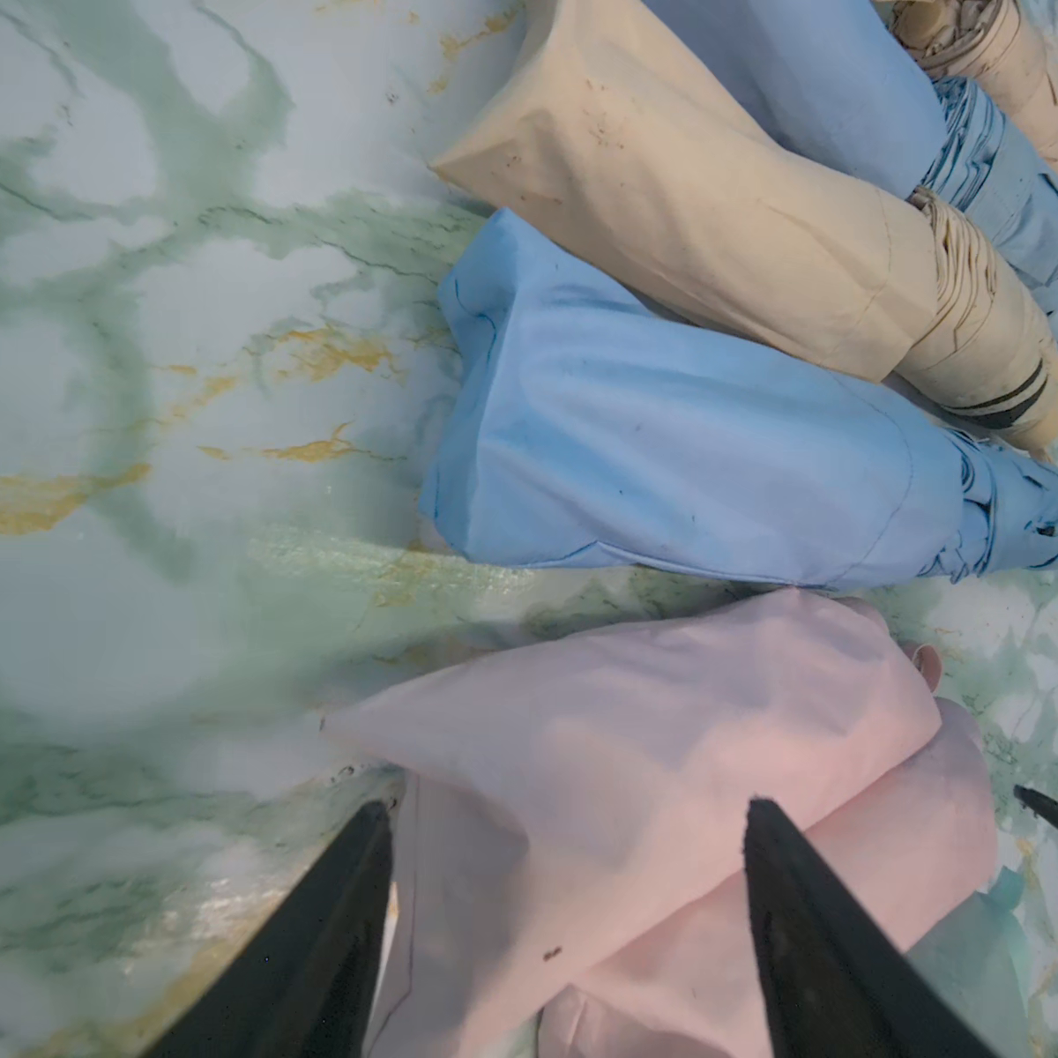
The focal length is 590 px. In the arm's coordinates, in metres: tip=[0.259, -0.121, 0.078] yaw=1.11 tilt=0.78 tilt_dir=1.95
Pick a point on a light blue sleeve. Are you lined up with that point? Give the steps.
Light blue sleeve: pixel (644, 438)
Spot straight below the gripper: (413, 733)
Gap right in the image ≈ 0.037 m
Gap up in the image ≈ 0.067 m
Image right, in the arm's axes = (cos(yaw), sin(yaw)) = (cos(1.11), sin(1.11)) = (0.445, 0.896)
Image up, in the arm's axes = (-sin(yaw), cos(yaw)) = (-0.896, 0.445)
Move = gap right * image right + gap up * image up = 0.037 * (0.445, 0.896) + 0.067 * (-0.896, 0.445) = (-0.044, 0.063) m
Goal = tip + move = (0.259, -0.121) + (-0.044, 0.063) = (0.215, -0.058) m
Length of the move = sqrt((-0.044)^2 + 0.063^2) = 0.077 m
Lined up (within 0.02 m)? 0.077 >= 0.02, so no
